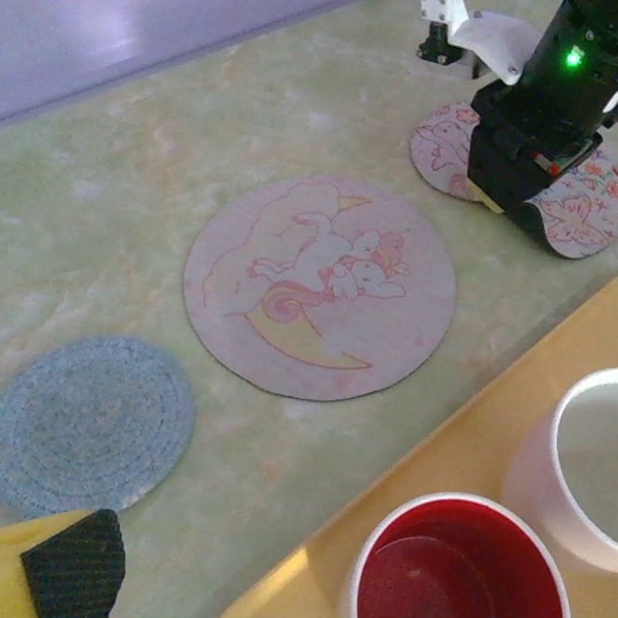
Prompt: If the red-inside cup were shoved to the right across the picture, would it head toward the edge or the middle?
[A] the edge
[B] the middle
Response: A

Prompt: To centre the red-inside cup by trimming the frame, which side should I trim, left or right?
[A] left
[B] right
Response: A

